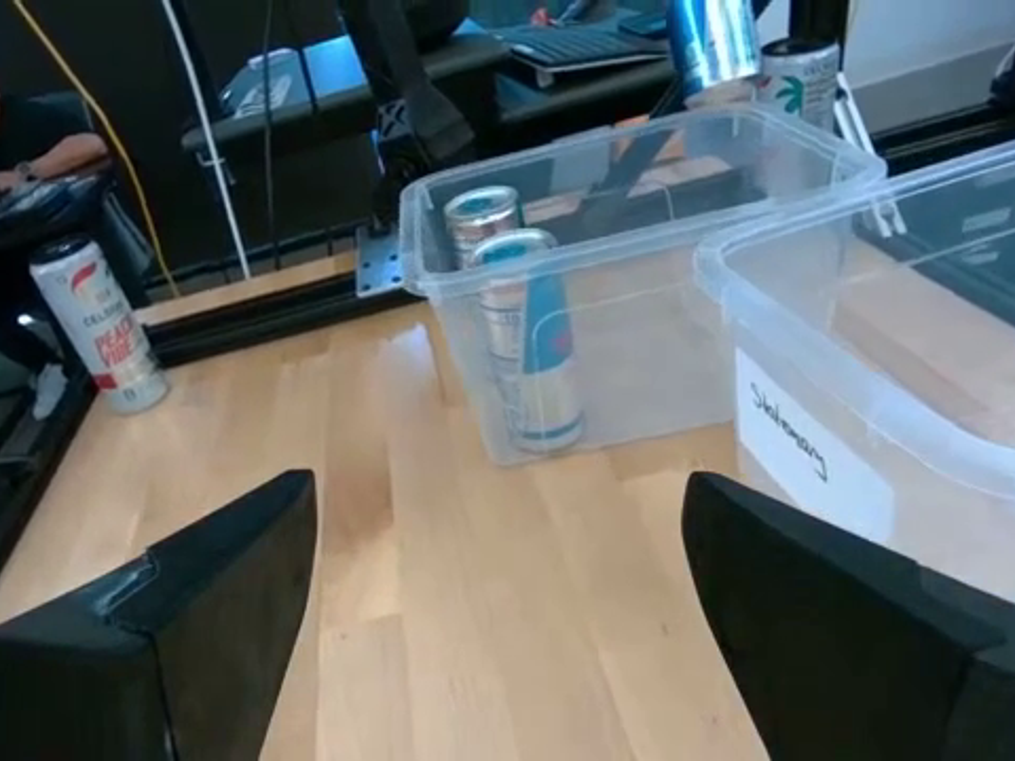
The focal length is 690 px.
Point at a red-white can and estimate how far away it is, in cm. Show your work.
Position in the image: (70, 273)
Opposite edges: (56, 244), (145, 408)
Size in pixels = sqrt((145 - 56)^2 + (408 - 244)^2) = 187 px
Actual size ≈ 15.9 cm
Distance = focal length * actual size / size in pixels = 690 * 15.9 / 187 = 58.7 cm
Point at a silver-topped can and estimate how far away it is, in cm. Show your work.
Position in the image: (481, 210)
Opposite edges: (451, 234), (520, 214)
Size in pixels = sqrt((520 - 451)^2 + (234 - 214)^2) = 72 px
Actual size ≈ 4.8 cm
Distance = focal length * actual size / size in pixels = 690 * 4.8 / 72 = 46.0 cm
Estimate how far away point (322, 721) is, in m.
0.331
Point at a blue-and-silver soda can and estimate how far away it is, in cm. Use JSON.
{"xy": [523, 303], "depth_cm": 37.5}
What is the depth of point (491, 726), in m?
0.310
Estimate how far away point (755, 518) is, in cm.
8.4
